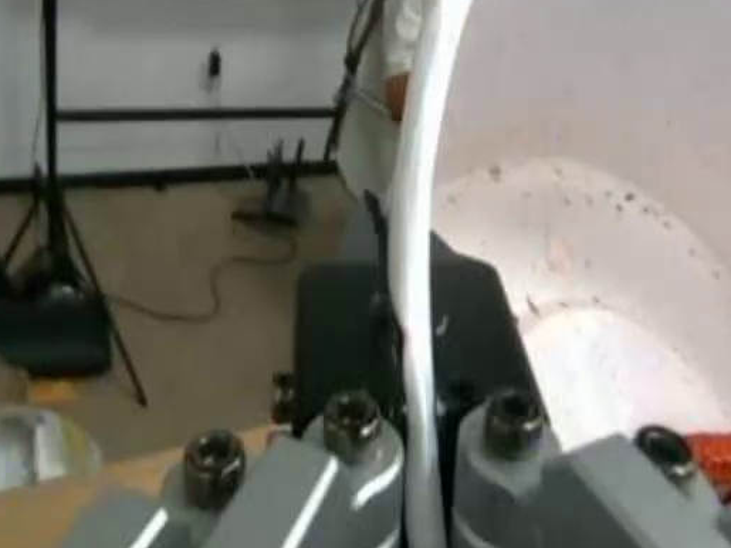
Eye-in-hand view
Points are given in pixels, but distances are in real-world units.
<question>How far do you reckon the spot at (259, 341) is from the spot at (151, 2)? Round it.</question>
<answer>It's about 113 cm.</answer>
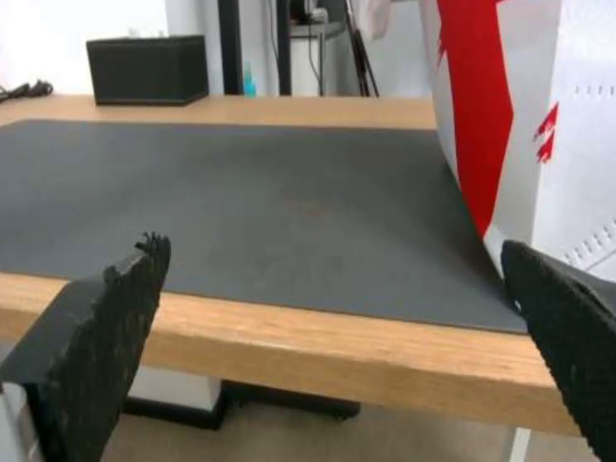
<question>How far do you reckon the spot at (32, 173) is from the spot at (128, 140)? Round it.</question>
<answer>It's about 14 cm.</answer>
